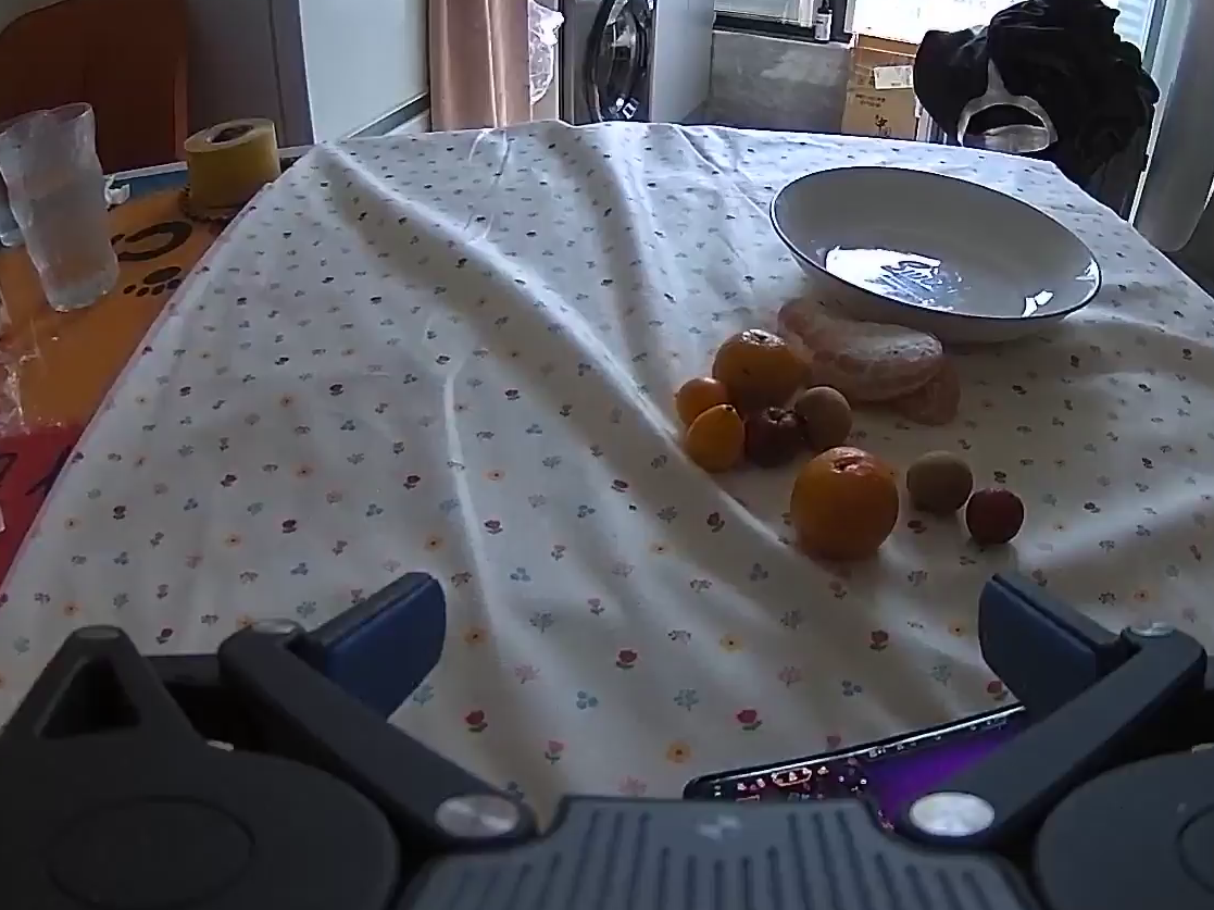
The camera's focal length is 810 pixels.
To get to the yellow tape roll in this view, which way must the white plate at (951,258) slide, left or right?
left

The cardboard box at (878,76) is where the yellow tape roll has to end up. Which way does it move, left or right?
right

Looking at this image, is the yellow tape roll placed to the right or the left of the orange at (848,494)?
left

Compared to the white plate at (951,258), is the orange at (848,494) down or up on screen?
down

With the camera as the reference point, is the yellow tape roll closer or farther than the orange at (848,494)?
farther

On screen, relative to the white plate at (951,258), is the cardboard box at (878,76) up or down?
up

The cardboard box at (878,76) stays put while the yellow tape roll is moved to it. Is that move closer to the camera or farther from the camera?
farther

